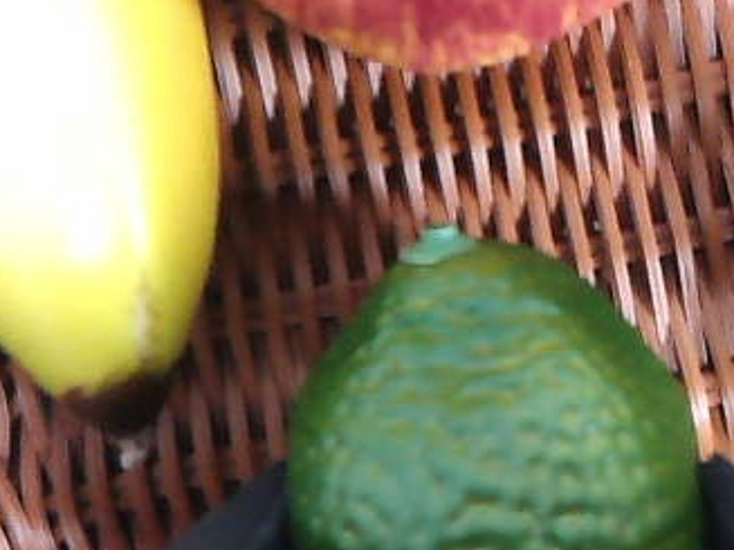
### How far is the yellow banana at (19, 41) from where the picture was taken in inches? Reply in plain English.
Depth: 4.7 in.

### closer to camera: the dark green avocado at (499, 537) or pixel (108, 340)? Reply in plain English.
It looks like the dark green avocado at (499, 537) is nearer.

### How much distance lies between the yellow banana at (19, 41) and pixel (108, 340), point to point in inches? Reply in plain English.
1.4 in

### I want to know how far pixel (726, 14) is from the camera. [inches] Reply in plain English.
About 6.1 in from the camera.

### Between pixel (625, 61) and pixel (185, 308), which is nearer the lens? Reply in plain English.
Pixel (185, 308) is nearer.

### which is nearer, pixel (281, 414) or pixel (63, 358)
Reply in plain English.
It looks like pixel (63, 358) is nearer.

### Depth of pixel (351, 207) from the viewer in inches? Reply in plain English.
6.3 in, roughly.

